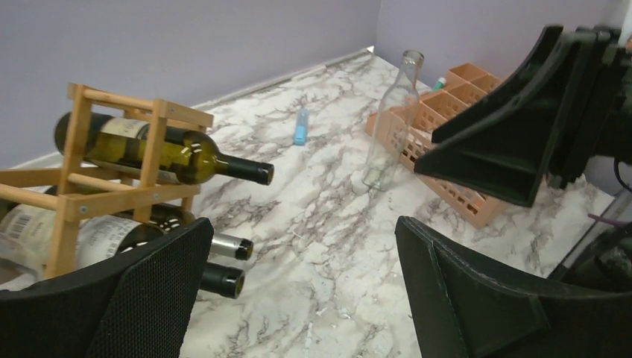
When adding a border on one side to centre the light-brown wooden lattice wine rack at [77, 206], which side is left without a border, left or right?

right

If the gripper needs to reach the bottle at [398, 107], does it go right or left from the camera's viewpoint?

right

